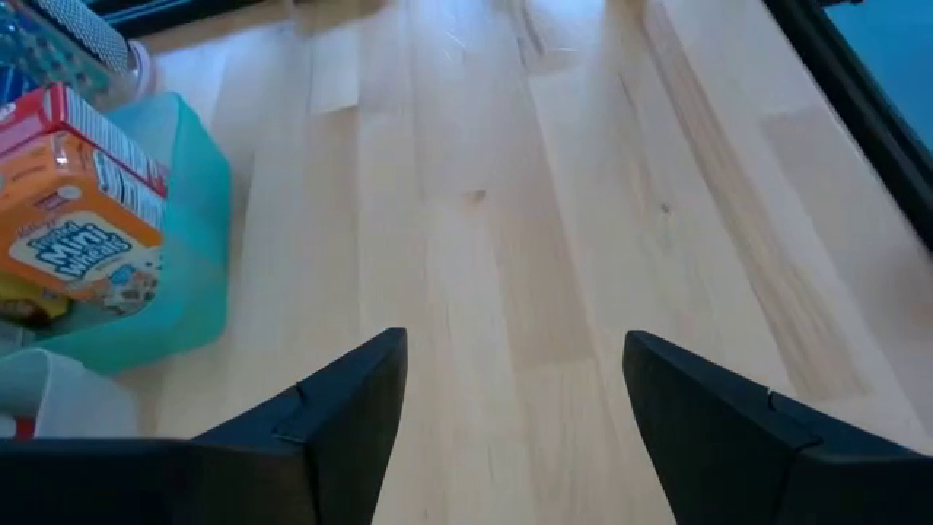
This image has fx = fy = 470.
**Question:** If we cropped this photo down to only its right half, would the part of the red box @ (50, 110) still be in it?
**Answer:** No

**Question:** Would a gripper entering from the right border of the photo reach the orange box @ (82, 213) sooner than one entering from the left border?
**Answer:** No

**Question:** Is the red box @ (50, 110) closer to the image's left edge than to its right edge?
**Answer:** Yes

